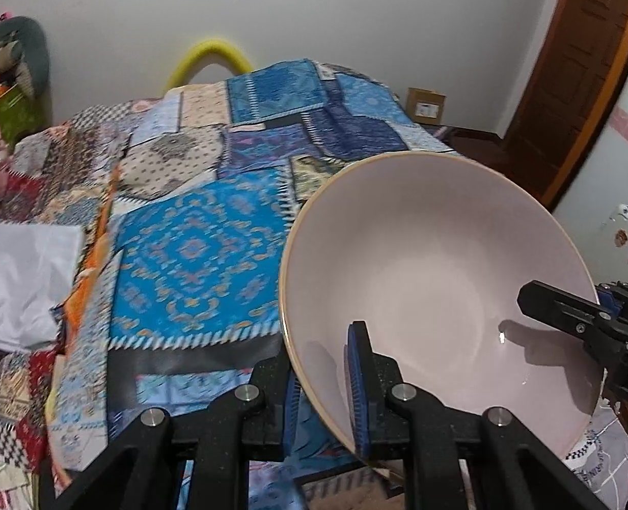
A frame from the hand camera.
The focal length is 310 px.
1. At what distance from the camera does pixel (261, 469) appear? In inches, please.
8.3 inches
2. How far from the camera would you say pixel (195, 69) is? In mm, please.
1299 millimetres
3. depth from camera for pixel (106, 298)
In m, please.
0.298 metres
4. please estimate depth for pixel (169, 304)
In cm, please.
30.6 centimetres
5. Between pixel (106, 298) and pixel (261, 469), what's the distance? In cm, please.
24.6 centimetres
